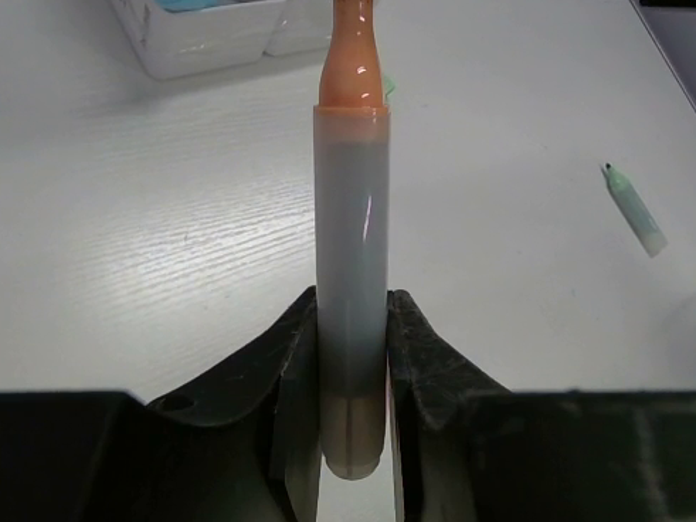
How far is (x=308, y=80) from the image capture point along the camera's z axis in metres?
0.445

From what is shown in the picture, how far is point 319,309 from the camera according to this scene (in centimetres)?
11.3

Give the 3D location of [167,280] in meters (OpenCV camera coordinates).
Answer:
(-0.111, 0.012, 0.350)

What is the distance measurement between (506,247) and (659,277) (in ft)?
0.637

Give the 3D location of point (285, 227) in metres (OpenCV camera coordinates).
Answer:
(-0.044, -0.024, 0.395)

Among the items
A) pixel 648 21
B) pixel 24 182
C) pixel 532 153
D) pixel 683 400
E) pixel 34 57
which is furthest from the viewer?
pixel 648 21

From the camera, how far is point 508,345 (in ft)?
1.439

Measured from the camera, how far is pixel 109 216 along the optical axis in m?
0.348

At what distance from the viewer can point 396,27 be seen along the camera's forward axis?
1.663 feet

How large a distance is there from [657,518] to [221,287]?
347mm

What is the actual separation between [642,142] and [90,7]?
1.861ft

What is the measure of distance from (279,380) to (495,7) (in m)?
0.600

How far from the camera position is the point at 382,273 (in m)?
0.110

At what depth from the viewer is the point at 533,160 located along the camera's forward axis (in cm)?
52.4

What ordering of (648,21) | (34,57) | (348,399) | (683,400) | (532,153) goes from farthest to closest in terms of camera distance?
(648,21), (532,153), (34,57), (348,399), (683,400)

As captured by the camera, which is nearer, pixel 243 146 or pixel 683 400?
pixel 683 400

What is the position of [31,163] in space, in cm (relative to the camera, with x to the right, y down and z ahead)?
(-19.0, -5.9, 34.0)

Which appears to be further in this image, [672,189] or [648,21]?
[648,21]

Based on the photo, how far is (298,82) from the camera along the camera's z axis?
44.0 cm

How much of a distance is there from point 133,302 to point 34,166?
0.102 metres

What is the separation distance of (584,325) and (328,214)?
437mm

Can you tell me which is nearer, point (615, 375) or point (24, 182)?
point (24, 182)

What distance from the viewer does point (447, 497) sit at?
0.031m
